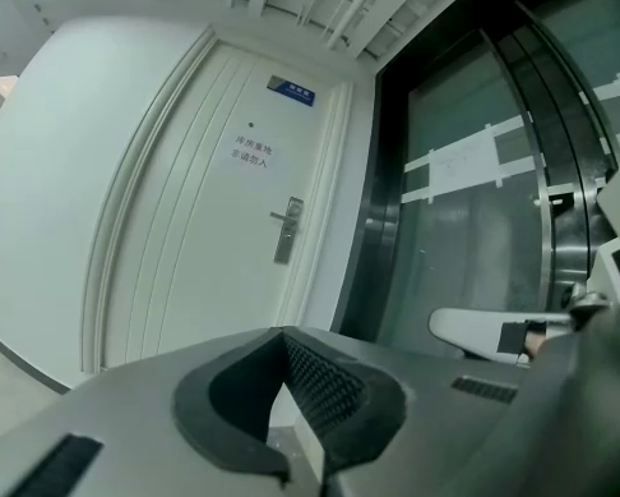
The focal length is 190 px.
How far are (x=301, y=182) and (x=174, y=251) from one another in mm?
711

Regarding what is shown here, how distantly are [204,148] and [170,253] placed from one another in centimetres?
53.1

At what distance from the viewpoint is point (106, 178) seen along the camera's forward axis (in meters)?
0.55

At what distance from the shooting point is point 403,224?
924 mm

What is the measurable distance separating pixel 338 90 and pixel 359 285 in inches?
47.56

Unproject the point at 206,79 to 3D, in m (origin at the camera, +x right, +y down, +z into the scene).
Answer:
(-0.550, -0.938, 0.740)

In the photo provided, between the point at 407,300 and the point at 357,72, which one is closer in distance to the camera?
the point at 407,300

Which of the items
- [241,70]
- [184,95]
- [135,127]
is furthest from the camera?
[241,70]

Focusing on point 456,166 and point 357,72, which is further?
point 357,72

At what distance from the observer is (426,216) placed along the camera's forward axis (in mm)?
808

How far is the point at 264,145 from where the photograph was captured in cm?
88.2

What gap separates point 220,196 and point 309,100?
2.596 ft

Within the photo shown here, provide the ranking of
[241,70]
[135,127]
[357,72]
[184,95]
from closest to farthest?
[135,127] → [184,95] → [241,70] → [357,72]

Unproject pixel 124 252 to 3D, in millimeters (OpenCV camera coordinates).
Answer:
(-837, 34, 641)

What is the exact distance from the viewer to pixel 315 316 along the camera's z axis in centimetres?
96.1

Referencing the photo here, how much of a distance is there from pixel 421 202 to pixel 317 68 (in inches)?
42.00

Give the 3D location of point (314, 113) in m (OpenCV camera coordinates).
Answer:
(0.046, -0.793, 0.983)

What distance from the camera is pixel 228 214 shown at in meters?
0.83

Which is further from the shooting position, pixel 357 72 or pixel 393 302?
pixel 357 72

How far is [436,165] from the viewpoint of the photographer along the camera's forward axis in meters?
0.79

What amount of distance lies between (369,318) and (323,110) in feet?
3.94

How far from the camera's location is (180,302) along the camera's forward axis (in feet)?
2.46

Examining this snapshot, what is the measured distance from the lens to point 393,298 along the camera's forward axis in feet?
2.87
